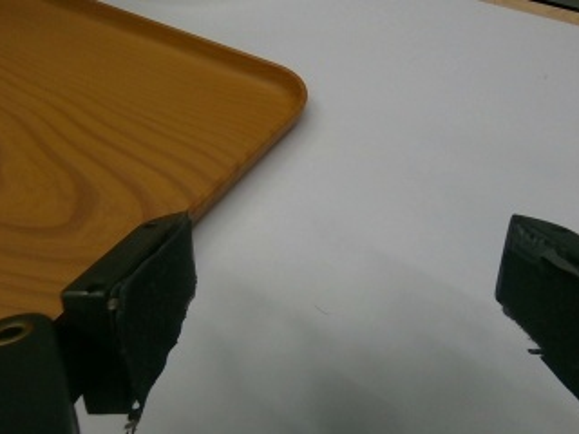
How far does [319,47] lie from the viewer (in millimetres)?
282

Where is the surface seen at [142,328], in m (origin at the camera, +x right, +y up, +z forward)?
(-0.026, -0.020, 0.070)

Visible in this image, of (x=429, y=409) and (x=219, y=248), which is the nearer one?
(x=429, y=409)

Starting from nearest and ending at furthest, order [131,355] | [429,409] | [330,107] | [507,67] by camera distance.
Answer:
[131,355], [429,409], [330,107], [507,67]

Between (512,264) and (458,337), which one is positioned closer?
(512,264)

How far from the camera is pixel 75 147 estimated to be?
202mm

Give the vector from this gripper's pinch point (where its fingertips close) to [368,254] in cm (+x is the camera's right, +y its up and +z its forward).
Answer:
(2.0, -0.9, 5.4)

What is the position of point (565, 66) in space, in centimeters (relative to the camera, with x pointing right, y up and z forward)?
(20.4, 11.2, 27.9)

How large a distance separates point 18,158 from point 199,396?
0.150 meters

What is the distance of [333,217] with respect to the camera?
0.179m

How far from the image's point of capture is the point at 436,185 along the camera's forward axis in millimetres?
195

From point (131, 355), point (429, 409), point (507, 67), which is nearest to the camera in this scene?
point (131, 355)

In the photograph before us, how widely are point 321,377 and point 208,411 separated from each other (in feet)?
0.124

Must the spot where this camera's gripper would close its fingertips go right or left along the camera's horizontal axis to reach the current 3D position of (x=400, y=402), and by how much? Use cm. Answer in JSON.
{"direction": "right", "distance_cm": 2.3}

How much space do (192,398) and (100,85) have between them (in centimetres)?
19.3

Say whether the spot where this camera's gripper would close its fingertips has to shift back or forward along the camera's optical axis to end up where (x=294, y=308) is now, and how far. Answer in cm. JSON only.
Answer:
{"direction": "forward", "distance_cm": 3.7}

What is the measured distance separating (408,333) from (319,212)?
0.066m

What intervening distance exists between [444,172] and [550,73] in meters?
0.152

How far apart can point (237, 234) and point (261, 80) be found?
0.376 ft

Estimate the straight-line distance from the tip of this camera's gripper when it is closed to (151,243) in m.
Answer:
0.053

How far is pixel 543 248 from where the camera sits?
0.254 feet

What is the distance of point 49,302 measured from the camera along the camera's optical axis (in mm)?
147

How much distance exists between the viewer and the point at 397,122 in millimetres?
228

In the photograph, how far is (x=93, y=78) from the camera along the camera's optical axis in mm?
242

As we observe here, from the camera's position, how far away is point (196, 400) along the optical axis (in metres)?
0.127

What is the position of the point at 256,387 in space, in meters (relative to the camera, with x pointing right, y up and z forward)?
(-0.011, -0.057, 0.130)

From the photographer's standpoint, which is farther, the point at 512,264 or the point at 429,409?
the point at 429,409
